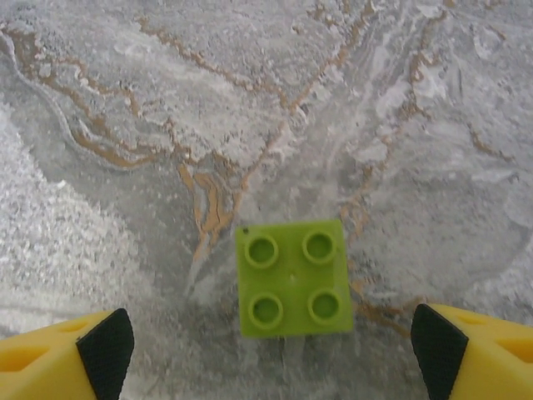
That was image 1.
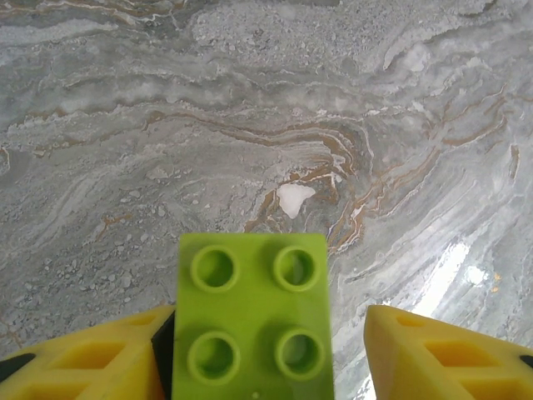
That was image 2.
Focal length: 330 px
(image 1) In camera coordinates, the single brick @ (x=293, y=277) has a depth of 0.09 m.
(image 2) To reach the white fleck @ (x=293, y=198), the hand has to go right.
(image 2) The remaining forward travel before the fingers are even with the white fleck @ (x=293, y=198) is 0.10 m.
